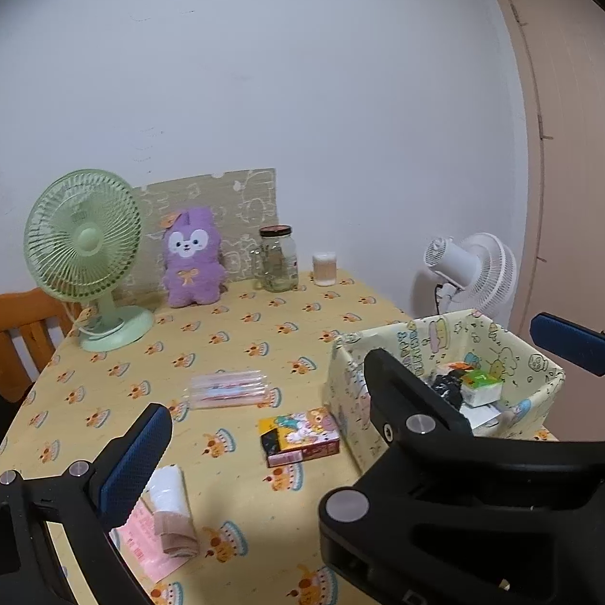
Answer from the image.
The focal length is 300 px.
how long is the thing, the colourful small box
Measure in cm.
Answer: 7.5 cm
